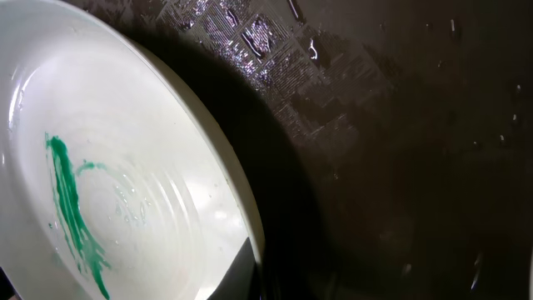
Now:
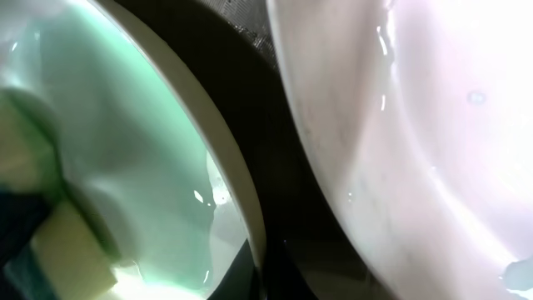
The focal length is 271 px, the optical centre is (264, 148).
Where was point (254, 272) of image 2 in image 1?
on the gripper
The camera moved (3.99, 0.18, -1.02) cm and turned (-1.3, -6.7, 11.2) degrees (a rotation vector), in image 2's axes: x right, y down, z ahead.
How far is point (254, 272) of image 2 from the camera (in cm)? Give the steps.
Same point in image 1: it moves with the camera, so can't triangulate
Depth ~ 6.8 cm
